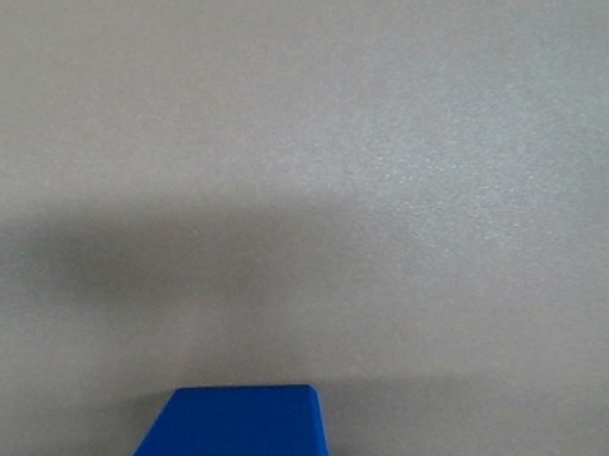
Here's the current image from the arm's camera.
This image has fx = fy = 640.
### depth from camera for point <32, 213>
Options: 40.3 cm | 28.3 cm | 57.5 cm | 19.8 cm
19.8 cm

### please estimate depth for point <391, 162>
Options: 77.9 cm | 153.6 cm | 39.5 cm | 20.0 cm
20.0 cm

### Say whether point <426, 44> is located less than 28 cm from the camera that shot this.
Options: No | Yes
Yes

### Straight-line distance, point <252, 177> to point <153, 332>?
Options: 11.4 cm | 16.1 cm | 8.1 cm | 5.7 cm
5.7 cm

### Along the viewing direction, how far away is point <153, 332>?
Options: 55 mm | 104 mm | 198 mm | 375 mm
198 mm

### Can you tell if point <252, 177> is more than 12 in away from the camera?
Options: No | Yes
No

